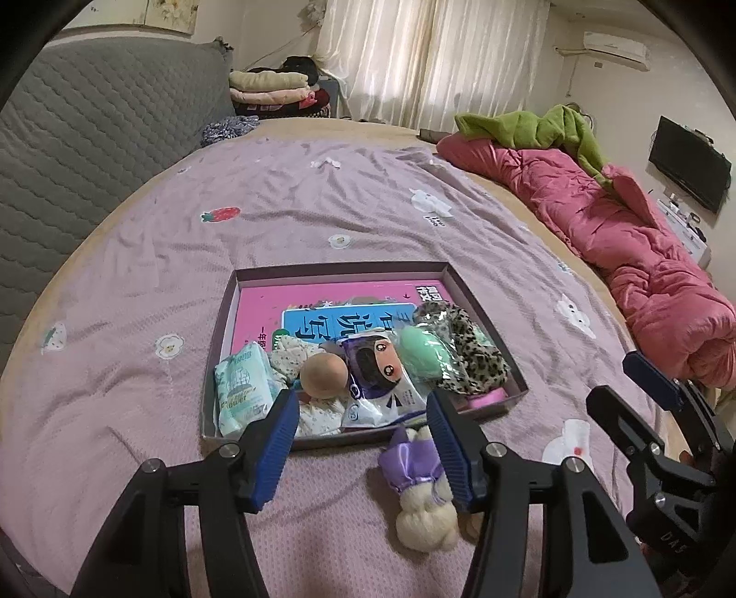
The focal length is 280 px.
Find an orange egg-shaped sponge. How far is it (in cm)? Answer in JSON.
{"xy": [323, 374], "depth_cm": 22.1}
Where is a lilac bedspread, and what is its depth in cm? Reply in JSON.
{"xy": [139, 418], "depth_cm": 19.9}
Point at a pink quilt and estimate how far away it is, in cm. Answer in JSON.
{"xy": [553, 183], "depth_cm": 68.4}
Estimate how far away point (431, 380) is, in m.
0.25
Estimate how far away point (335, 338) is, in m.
0.31
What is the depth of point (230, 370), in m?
0.22
